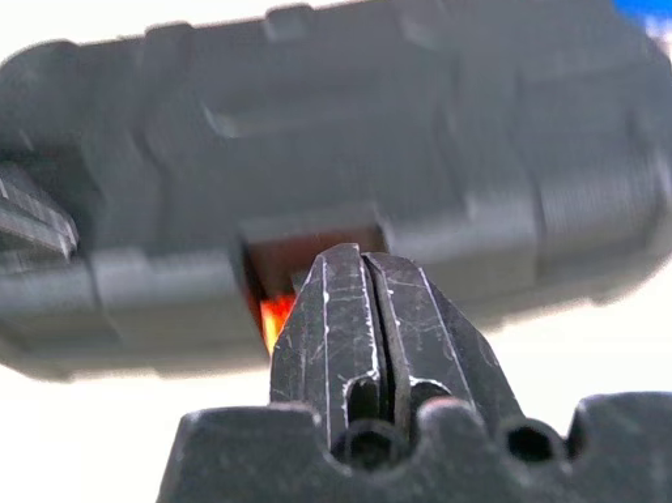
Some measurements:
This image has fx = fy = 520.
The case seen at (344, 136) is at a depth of 0.148 meters.
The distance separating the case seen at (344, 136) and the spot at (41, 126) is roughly 0.098 meters.
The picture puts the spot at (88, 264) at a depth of 0.127 meters.
